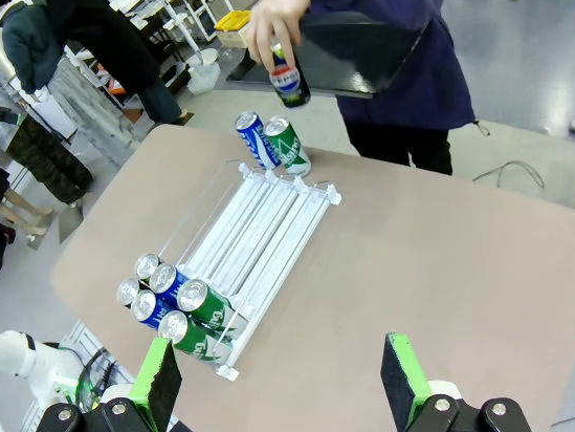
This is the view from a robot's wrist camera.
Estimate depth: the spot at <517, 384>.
414 millimeters
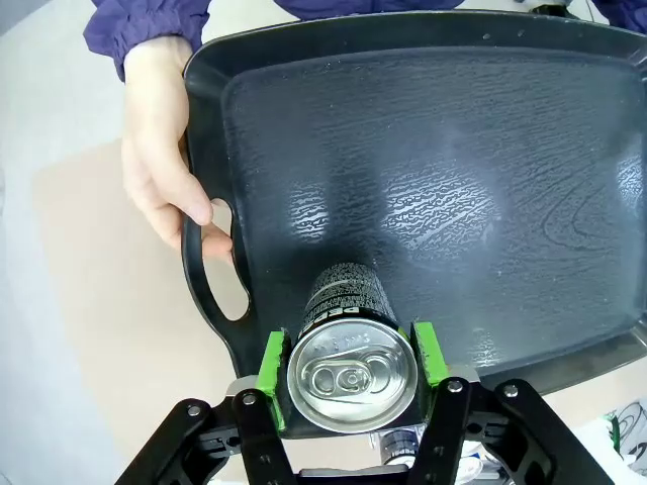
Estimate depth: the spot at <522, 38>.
207 millimeters
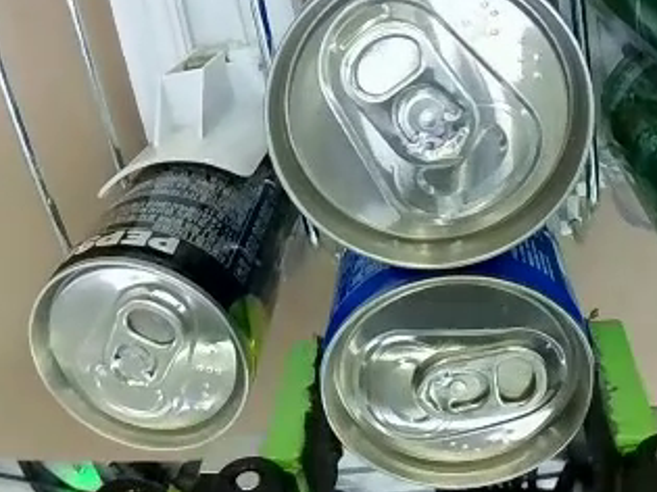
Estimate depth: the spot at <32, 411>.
353 millimeters
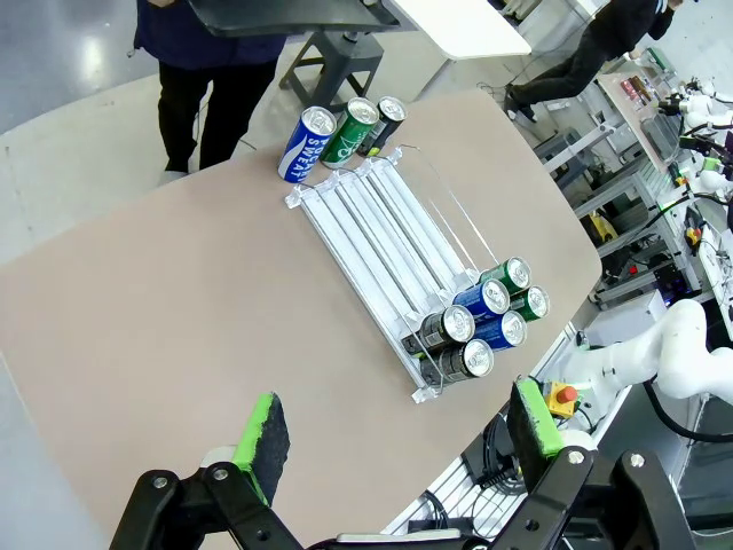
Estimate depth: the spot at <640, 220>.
2226 millimeters
